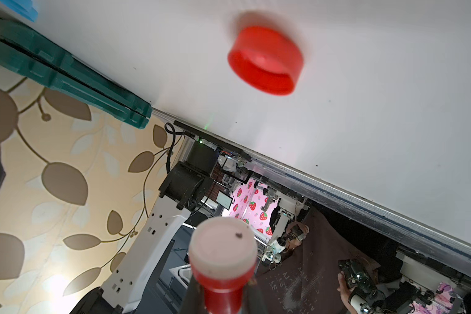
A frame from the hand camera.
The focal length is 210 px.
Q: how wide the red cap seen at column 266, row 60 is, in m? Number only.
A: 0.023
Q: What depth would a depth sensor at the camera report for the red cap seen at column 266, row 60, in m? Number only.
A: 0.064
